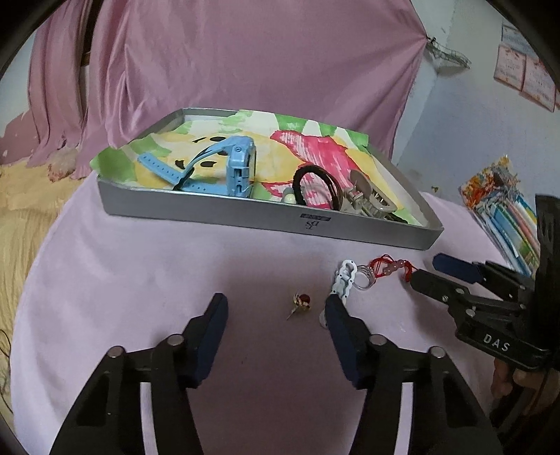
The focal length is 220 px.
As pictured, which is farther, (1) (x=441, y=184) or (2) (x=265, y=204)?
(1) (x=441, y=184)

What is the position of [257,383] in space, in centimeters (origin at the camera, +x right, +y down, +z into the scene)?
(-1.0, 7.4, 9.6)

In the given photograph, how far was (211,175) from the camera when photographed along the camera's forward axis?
0.209 meters

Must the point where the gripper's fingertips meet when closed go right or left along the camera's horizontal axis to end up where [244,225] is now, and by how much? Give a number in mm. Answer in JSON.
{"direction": "left", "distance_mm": 25}

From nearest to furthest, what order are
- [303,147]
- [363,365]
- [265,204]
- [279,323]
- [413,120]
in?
[363,365] → [279,323] → [265,204] → [303,147] → [413,120]

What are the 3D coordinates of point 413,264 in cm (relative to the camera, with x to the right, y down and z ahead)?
(14.2, 2.2, 19.1)

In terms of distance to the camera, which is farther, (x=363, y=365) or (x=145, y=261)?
(x=145, y=261)

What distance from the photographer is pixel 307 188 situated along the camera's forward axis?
0.747ft

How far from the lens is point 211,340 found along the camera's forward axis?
8.5 centimetres

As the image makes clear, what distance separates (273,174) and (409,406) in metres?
0.255

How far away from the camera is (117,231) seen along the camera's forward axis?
0.451ft

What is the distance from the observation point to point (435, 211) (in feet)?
0.992

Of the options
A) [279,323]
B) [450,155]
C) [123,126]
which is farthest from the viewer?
[450,155]

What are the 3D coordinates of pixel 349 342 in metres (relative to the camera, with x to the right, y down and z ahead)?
(0.029, 0.039, 0.077)

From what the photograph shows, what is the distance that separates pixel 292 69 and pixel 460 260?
0.930m

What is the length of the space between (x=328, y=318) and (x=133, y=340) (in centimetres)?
11.0

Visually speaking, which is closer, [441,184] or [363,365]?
[363,365]

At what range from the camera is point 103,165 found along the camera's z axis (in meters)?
0.127

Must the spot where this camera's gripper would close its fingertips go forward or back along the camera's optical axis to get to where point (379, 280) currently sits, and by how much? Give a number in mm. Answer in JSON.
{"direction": "forward", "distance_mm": 35}

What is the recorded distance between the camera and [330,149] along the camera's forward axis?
320 millimetres

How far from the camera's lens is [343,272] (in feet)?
0.513

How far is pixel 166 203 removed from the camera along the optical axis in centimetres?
14.1

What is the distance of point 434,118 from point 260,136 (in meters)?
1.283

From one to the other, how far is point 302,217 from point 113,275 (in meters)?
0.142

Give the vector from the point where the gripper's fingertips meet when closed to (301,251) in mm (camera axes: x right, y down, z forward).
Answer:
(19, -29, 35)

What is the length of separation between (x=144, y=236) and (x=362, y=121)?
43.18 inches

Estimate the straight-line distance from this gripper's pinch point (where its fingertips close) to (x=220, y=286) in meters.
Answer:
0.036
